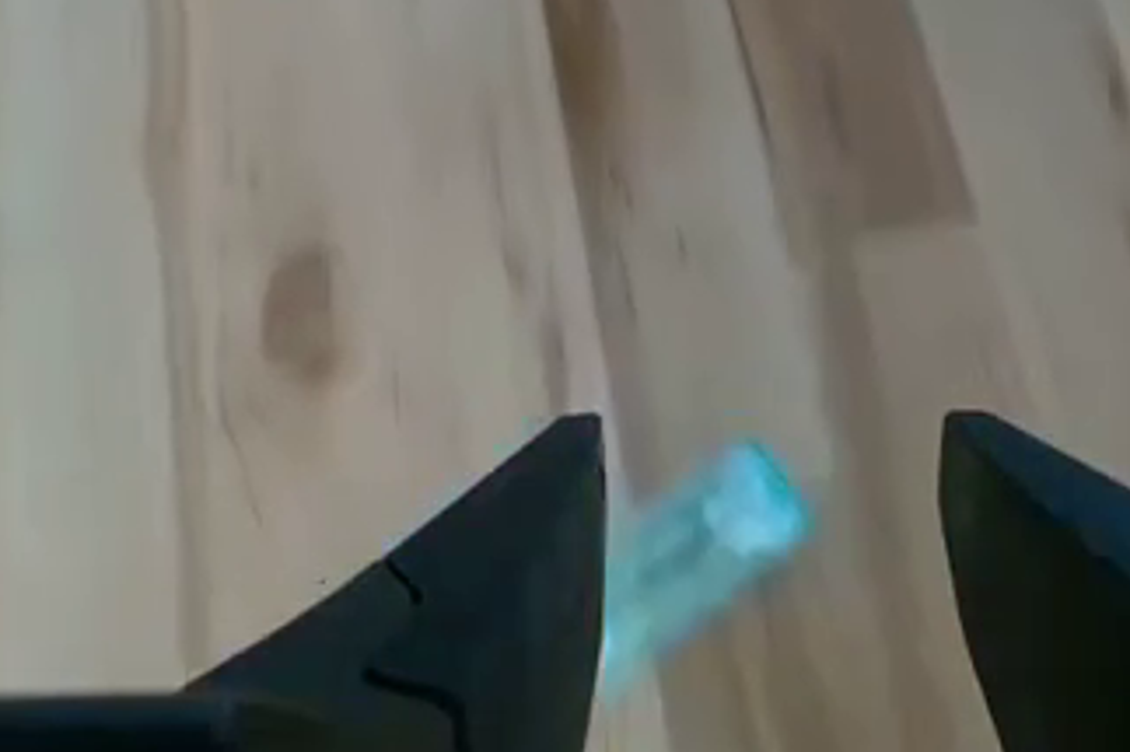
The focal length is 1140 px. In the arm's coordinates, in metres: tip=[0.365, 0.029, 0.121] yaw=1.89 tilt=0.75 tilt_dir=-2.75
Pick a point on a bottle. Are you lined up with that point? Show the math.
Bottle: at (697, 536)
Spot straight below the gripper: (779, 599)
Gap right in the picture: about -0.015 m
Gap up in the picture: about 0.010 m
Picture right, in the arm's axes = (cos(yaw), sin(yaw)) = (cos(1.89), sin(1.89)) = (-0.314, 0.949)
Picture up, in the arm's axes = (-sin(yaw), cos(yaw)) = (-0.949, -0.314)
Move = gap right * picture right + gap up * picture up = -0.015 * (-0.314, 0.949) + 0.010 * (-0.949, -0.314) = (-0.005, -0.017) m
Goal = tip + move = (0.365, 0.029) + (-0.005, -0.017) = (0.360, 0.012) m
Distance to move = sqrt((-0.005)^2 + (-0.017)^2) = 0.018 m
Lined up (within 0.02 m)? 0.018 < 0.02, so yes
